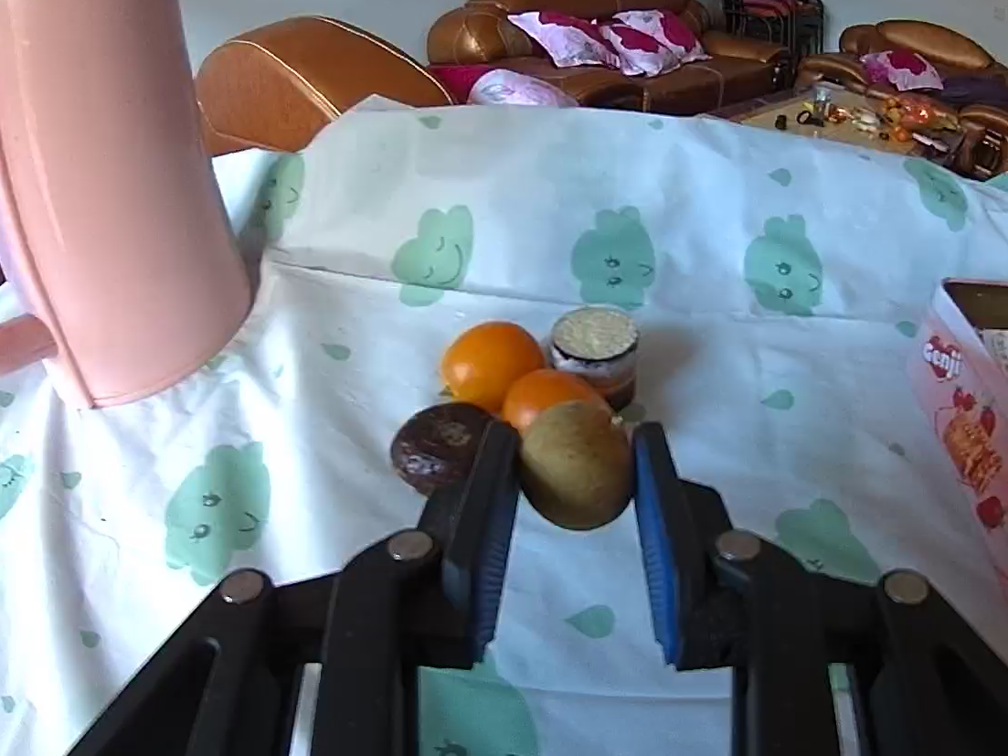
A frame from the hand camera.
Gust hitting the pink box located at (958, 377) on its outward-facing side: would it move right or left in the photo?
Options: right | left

left

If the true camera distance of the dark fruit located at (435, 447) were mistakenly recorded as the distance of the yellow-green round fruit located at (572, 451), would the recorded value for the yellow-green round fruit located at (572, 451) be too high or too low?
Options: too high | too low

too high

